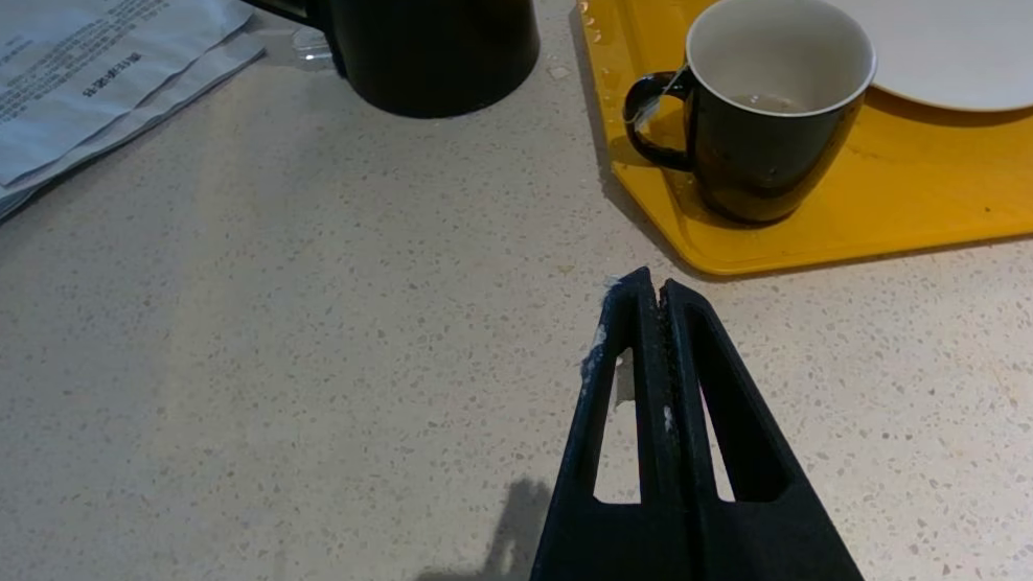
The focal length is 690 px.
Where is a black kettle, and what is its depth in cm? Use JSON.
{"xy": [418, 3], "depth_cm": 37.8}
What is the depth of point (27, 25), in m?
0.476
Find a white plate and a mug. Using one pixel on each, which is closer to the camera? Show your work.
White plate: pixel (981, 16), depth ≈ 47.0 cm
Mug: pixel (772, 82), depth ≈ 38.1 cm
Compare the depths: 38.1 < 47.0
Answer: mug
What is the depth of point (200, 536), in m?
0.310
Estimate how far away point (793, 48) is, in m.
0.363
